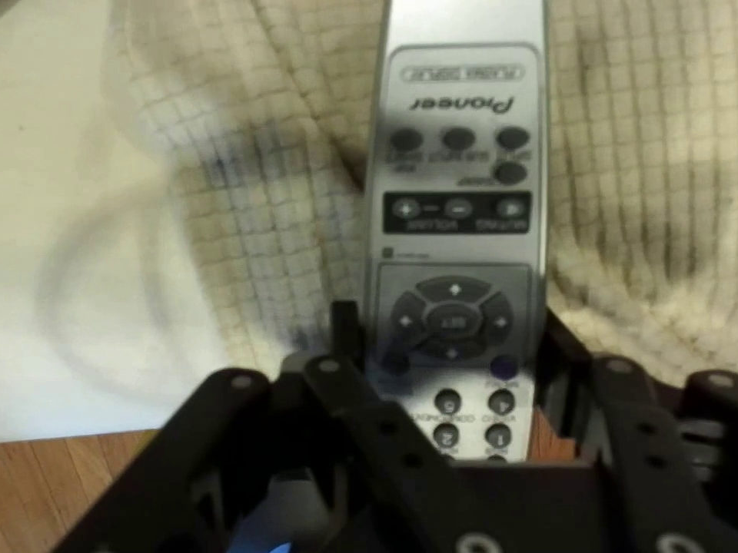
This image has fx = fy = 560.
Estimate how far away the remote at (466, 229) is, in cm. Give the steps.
True size ≈ 4.4 cm
Endpoints: (368, 227), (546, 231)
Apparent size = √((546 − 368)² + (231 − 227)²) = 178 px
Depth = focal length × true size ÷ apparent size = 560 × 4.4 ÷ 178 = 13.8 cm
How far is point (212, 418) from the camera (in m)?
0.105
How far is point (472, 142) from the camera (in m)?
0.140
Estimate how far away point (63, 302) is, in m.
0.178
